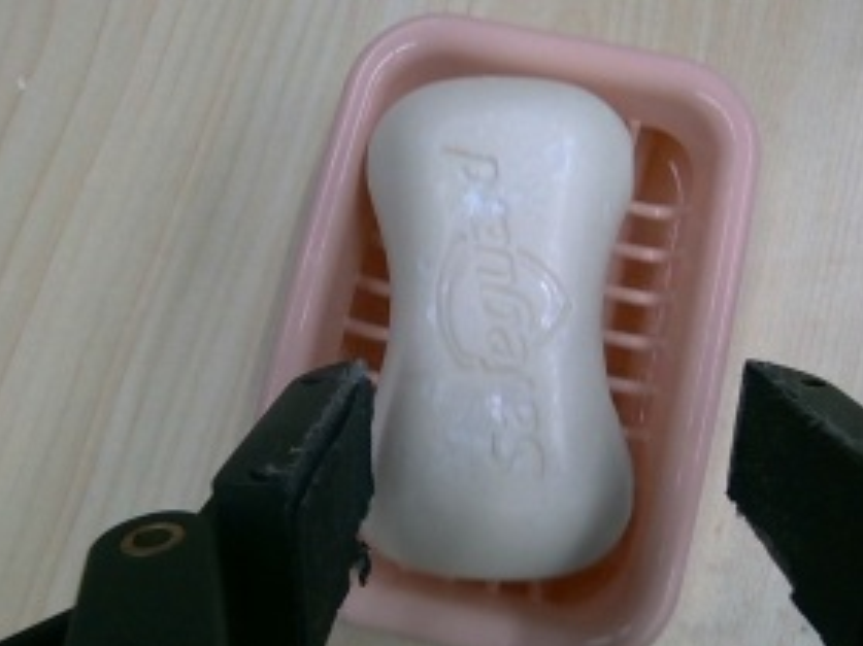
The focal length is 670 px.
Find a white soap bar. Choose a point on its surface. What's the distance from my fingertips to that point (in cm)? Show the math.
Where the fingertips would meet: pixel (555, 406), depth ≈ 11.2 cm
White soap bar: pixel (502, 149), depth ≈ 11.7 cm
Ahead = object depth − fingertip depth = 11.7 − 11.2 = 0.5 cm
Right of the fingertips ≈ -0.9 cm
Down from the fingertips ≈ -4.5 cm
Total distance = √(ahead² + right² + down²) = √(0.5² + (-0.9)² + (-4.5)²) = 4.6 cm
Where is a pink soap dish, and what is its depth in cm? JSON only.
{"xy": [570, 622], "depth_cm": 12.4}
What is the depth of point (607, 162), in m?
0.121
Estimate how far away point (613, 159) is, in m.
0.122
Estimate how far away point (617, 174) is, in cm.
12.3
